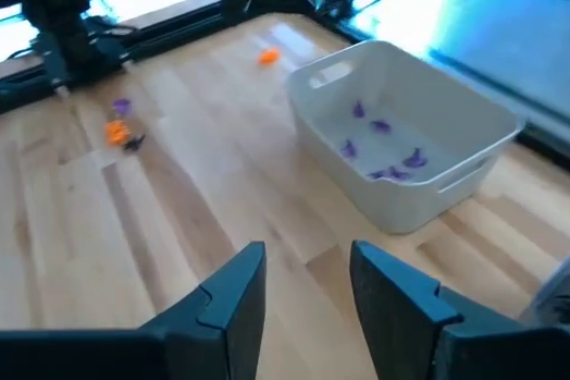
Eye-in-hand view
Would the white bin make it through a 100mm-wide passage?
Nope
Find the distance between the white bin and the camera. Answer in a sentence.
In this image, the depth of the white bin is roughly 437mm.
